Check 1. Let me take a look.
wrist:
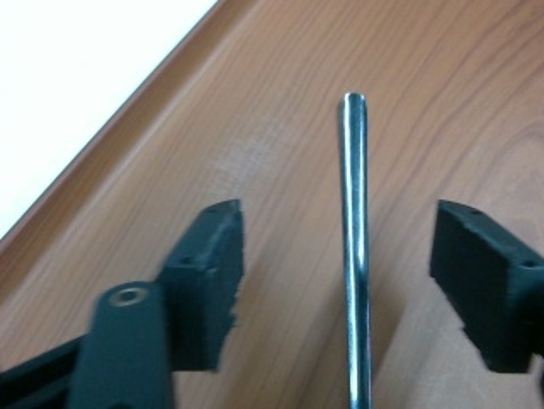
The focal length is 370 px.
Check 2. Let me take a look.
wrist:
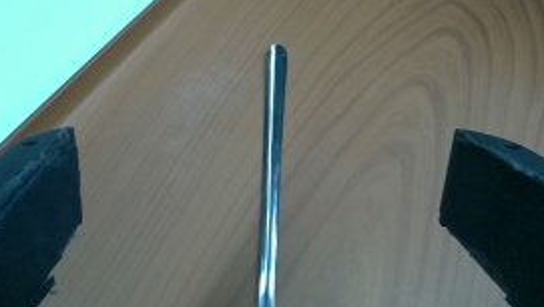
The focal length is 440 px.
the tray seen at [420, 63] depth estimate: 244 mm.
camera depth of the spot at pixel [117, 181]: 182 mm.
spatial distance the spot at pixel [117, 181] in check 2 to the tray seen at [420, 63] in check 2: 170 mm.
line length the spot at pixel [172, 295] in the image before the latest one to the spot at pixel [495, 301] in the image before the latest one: 62 mm.
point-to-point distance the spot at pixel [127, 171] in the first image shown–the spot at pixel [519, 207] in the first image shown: 146 mm.
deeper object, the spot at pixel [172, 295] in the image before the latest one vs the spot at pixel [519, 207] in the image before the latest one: The spot at pixel [519, 207] in the image before the latest one.
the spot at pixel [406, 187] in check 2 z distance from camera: 202 mm.
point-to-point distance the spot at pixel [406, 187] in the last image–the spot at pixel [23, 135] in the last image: 170 mm.
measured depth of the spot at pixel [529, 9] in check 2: 283 mm.
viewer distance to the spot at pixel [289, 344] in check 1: 114 mm.
